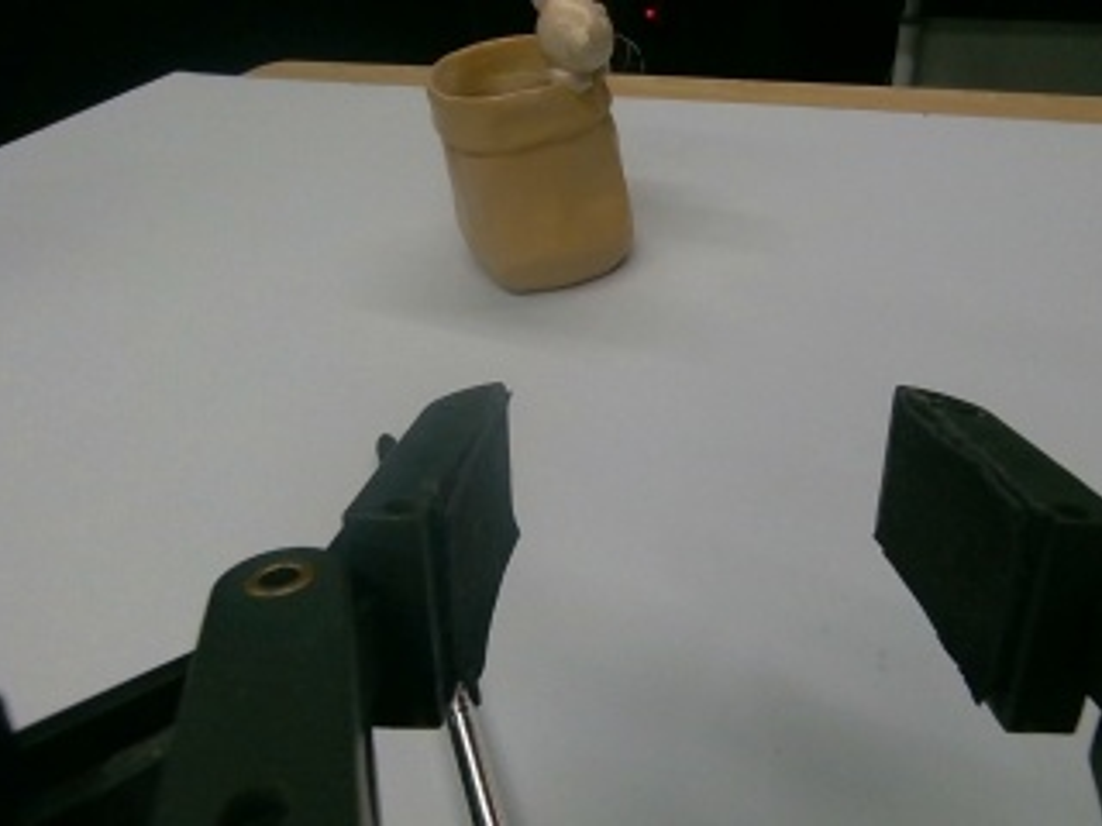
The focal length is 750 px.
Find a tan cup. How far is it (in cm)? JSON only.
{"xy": [528, 135], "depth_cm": 26.4}
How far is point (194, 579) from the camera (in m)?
0.212
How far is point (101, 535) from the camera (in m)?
0.230
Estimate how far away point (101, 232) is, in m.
0.401
